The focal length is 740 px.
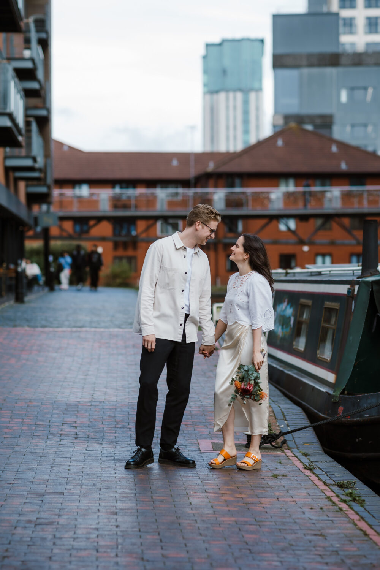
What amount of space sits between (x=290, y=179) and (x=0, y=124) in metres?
38.0

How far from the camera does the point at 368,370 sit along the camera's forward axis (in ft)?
25.6

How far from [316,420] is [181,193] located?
3181 cm

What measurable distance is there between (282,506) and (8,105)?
1666cm

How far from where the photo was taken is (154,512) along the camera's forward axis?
14.7 ft

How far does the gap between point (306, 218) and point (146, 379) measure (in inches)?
1394

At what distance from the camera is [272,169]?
177 ft

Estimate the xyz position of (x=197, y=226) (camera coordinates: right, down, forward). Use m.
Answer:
(0.05, -0.43, 5.49)

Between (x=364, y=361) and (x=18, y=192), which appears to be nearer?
(x=364, y=361)

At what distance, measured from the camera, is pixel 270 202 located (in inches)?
1553

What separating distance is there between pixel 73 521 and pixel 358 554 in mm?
1611

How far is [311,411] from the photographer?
8.60 m

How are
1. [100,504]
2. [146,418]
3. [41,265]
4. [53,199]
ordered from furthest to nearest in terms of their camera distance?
[41,265] → [53,199] → [146,418] → [100,504]

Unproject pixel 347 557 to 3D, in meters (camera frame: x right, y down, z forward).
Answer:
(0.82, 1.42, 3.86)

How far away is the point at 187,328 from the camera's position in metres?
5.55

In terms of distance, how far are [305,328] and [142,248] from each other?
48.0m

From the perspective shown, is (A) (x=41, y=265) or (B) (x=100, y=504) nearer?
(B) (x=100, y=504)

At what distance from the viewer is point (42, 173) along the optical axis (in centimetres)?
2984

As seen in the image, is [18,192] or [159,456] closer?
[159,456]

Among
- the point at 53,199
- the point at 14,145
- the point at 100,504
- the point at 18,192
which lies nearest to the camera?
the point at 100,504

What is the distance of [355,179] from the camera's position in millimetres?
55031

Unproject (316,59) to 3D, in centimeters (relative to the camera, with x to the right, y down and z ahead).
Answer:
(1350, -2407, 7919)

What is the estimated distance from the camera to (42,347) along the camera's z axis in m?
12.3
